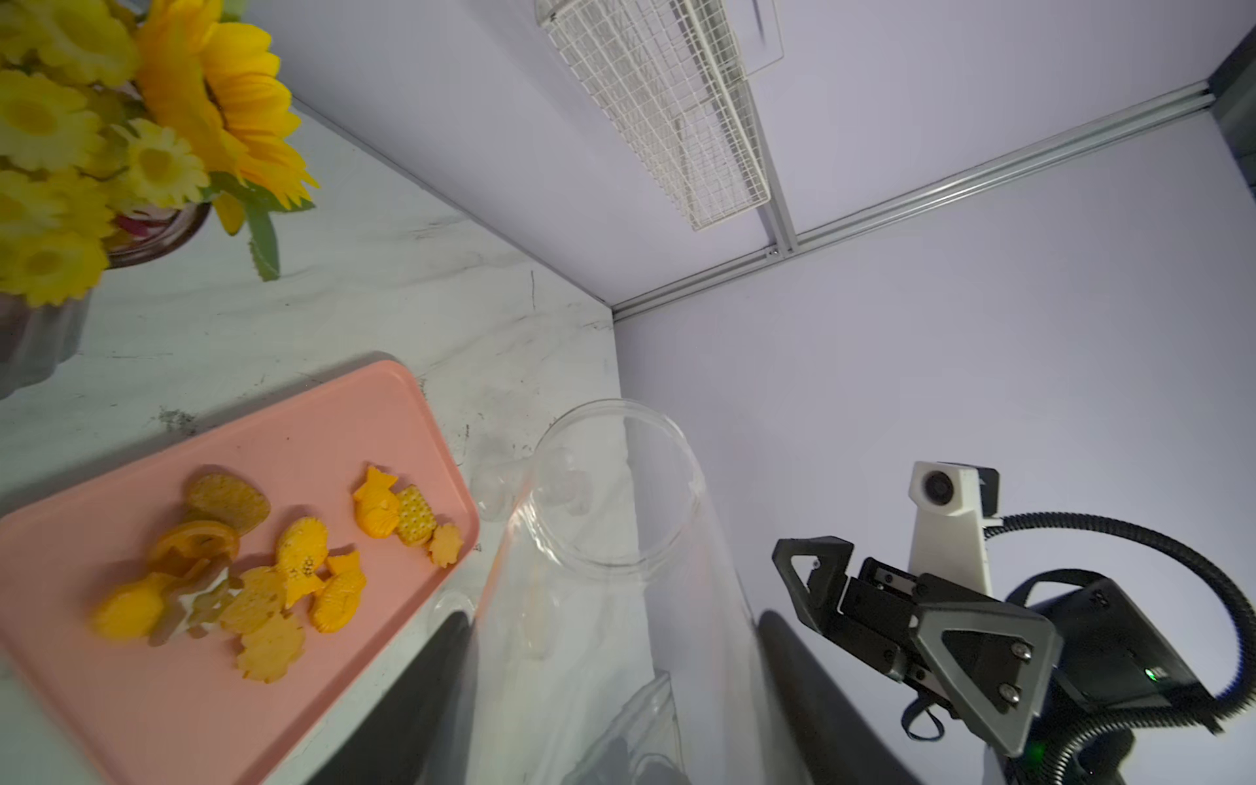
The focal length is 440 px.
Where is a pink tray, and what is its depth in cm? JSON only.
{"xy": [163, 712], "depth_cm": 27.9}
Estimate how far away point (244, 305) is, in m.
0.369
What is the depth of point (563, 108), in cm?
52.7
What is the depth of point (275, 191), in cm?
17.8
